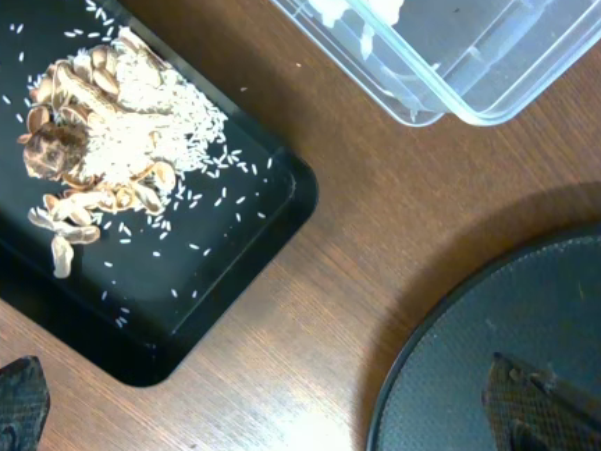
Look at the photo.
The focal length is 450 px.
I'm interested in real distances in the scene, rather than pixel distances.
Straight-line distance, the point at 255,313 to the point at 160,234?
9.1 cm
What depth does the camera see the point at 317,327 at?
34.7 cm
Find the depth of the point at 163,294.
32.3 cm
